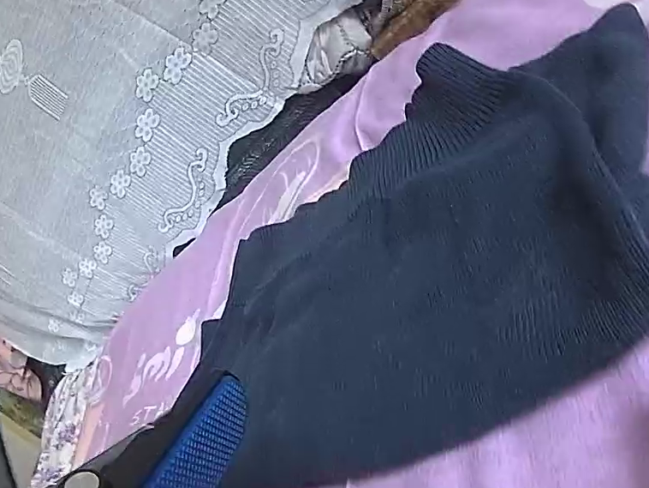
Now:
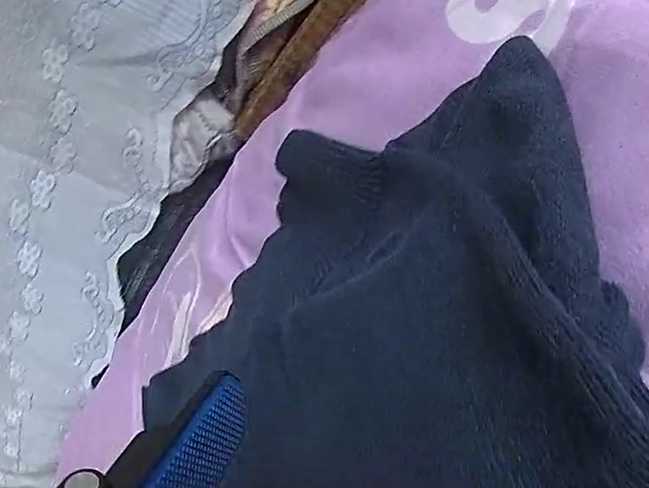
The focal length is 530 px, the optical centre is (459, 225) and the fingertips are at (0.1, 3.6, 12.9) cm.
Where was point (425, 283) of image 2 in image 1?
[519, 165]
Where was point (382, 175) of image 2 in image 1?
[501, 88]
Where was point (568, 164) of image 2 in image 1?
[641, 94]
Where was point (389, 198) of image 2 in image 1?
[503, 106]
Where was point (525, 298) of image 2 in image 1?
[593, 179]
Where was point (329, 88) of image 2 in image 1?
[469, 24]
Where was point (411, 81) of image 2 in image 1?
[539, 28]
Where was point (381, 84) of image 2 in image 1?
[515, 27]
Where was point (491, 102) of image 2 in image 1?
[596, 48]
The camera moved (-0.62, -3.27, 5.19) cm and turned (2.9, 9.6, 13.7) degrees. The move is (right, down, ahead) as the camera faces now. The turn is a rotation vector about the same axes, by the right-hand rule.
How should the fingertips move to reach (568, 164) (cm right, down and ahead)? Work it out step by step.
In image 1: (641, 94)
Lens distortion: too large to triangulate
Depth by eye: about 14.0 cm
Right of the camera = (x - centre x) * depth / focal length = (568 - 459) * 14.0 / 530 = 2.9 cm
Down from the camera = (y - centre y) * depth / focal length = (164 - 225) * 14.0 / 530 = -1.6 cm
From the fingertips = (right, down, depth) - fingertips = (2.9, -1.6, 14.0) - (0.1, 3.6, 12.9) = (2.8, -5.2, 1.1) cm
Between the fingers? no
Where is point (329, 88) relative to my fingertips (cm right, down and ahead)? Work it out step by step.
In image 1: (469, 24)
Lens distortion: too large to triangulate
Depth by eye: about 28.5 cm
Right of the camera: about -7.3 cm
Down from the camera: about -7.7 cm
From the fingertips = (right, down, depth) - fingertips = (-7.3, -7.7, 28.5) - (0.1, 3.6, 12.9) = (-7.4, -11.3, 15.6) cm
Between the fingers? no
